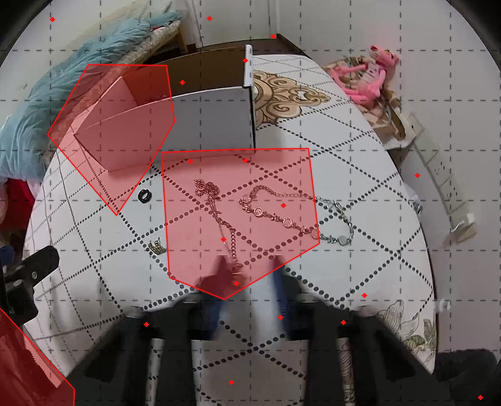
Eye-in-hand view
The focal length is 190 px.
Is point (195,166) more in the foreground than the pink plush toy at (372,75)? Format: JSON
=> {"estimate": true}
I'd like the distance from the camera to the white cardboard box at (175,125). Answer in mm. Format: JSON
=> {"estimate_mm": 138}
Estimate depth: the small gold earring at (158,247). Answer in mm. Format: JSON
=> {"estimate_mm": 143}
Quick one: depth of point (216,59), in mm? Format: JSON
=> {"estimate_mm": 176}
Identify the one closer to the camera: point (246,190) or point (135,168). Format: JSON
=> {"estimate": "point (246,190)"}
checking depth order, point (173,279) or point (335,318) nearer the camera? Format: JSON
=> {"estimate": "point (335,318)"}
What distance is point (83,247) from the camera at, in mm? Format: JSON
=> {"estimate_mm": 147}
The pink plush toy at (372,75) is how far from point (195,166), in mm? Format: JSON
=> {"estimate_mm": 715}
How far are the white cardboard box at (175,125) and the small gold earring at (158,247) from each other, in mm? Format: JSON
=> {"estimate_mm": 100}
